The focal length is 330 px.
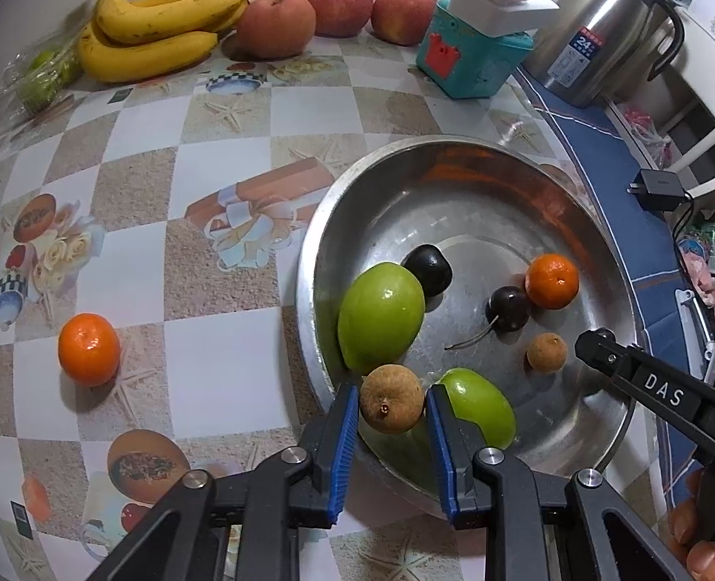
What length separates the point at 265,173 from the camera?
7.66 inches

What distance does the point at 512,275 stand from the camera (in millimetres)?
204

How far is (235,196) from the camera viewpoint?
0.607ft

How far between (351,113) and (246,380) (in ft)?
0.658

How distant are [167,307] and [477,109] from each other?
302 mm

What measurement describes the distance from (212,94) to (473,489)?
11.45 inches

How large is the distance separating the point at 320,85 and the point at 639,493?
0.440 meters

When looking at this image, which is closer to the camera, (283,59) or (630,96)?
(283,59)

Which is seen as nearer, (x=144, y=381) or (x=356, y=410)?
(x=356, y=410)

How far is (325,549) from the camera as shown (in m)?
0.127

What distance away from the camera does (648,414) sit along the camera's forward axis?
18.6cm

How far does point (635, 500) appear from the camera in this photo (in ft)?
0.515

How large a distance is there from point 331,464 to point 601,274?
0.235 m

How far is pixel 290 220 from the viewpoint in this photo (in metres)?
0.187

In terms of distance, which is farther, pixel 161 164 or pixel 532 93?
pixel 532 93

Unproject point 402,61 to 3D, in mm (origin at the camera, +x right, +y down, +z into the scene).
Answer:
(40, -236, 276)

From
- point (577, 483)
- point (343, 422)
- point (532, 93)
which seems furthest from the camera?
point (532, 93)

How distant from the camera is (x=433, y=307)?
18.5cm

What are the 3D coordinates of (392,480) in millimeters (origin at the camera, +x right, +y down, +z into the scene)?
(13, 77, 118)

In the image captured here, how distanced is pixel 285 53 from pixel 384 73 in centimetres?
9.4

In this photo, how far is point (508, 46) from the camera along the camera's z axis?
199 millimetres

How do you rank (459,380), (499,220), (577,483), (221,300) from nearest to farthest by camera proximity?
(577,483), (459,380), (221,300), (499,220)

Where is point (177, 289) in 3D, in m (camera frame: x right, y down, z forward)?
(-0.099, -0.001, 0.161)
